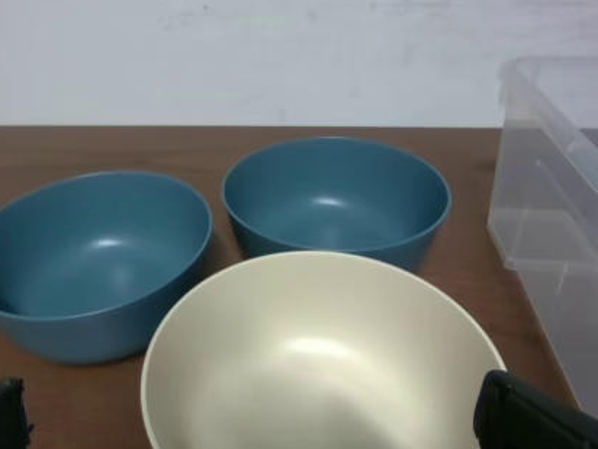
Who's farther from the camera here, pixel (x=486, y=205) or pixel (x=529, y=394)? Tell me briefly. -> Pixel (x=486, y=205), by depth.
How far does the camera sit from pixel (x=283, y=257)? (in cm) Tell me briefly. -> About 28.9 centimetres from the camera.
Tell me how far it is between pixel (x=63, y=118) and pixel (x=283, y=257). (in cm) Answer in a sentence. -> My estimate is 48.3 centimetres.
Estimate the distance that separates pixel (x=231, y=111) and pixel (x=106, y=420). (in cm) Tell me briefly. -> Straight line: 43.3 centimetres.
Is pixel (x=26, y=346) more in the foreground than pixel (x=231, y=111)? -> yep
